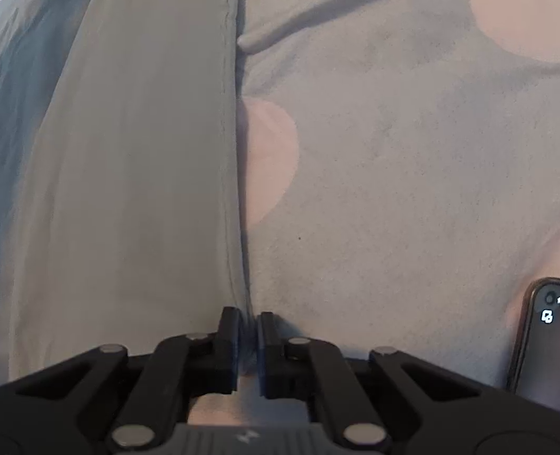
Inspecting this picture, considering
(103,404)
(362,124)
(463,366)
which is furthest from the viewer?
(362,124)

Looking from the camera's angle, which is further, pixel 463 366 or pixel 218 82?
pixel 218 82

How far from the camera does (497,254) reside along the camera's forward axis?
14.5cm

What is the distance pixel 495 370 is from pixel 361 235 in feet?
0.267

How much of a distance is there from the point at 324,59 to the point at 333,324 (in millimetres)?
124

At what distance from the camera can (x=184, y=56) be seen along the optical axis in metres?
0.205

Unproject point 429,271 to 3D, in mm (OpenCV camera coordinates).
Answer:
(61, 18, 151)

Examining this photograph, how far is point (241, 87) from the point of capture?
0.190 metres

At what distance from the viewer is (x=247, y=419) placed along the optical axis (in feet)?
0.481

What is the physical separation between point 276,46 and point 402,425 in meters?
0.182

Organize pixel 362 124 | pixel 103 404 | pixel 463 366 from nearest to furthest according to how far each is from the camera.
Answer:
pixel 103 404 → pixel 463 366 → pixel 362 124

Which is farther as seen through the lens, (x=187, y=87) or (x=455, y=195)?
(x=187, y=87)

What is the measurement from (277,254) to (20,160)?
19.5 centimetres

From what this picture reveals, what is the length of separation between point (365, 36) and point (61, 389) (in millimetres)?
192

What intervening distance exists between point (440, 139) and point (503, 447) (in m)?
0.137

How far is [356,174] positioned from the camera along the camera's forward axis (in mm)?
167

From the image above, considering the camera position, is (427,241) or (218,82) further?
(218,82)

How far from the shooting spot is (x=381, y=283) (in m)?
0.156

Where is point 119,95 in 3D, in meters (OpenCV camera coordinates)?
(-0.095, -0.079, 0.212)

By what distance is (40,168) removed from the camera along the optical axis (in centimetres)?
21.9

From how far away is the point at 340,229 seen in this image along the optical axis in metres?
0.164

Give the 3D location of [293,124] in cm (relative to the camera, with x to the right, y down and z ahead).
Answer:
(0.7, -4.8, 17.9)

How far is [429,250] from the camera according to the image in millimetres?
153
